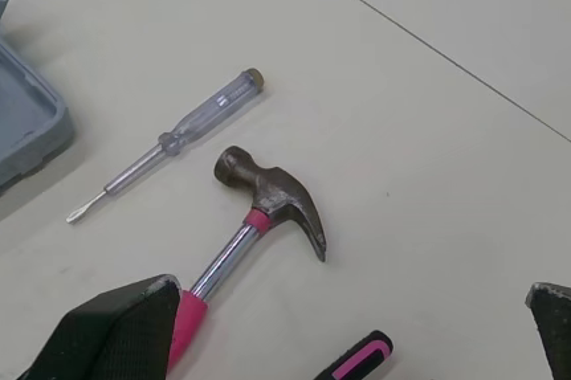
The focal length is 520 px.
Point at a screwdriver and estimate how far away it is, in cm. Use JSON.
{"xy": [245, 86], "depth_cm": 29.2}
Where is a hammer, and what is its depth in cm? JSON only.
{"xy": [281, 199], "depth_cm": 25.2}
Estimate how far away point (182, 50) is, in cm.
31.6
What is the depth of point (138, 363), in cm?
8.1
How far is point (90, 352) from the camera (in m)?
0.07
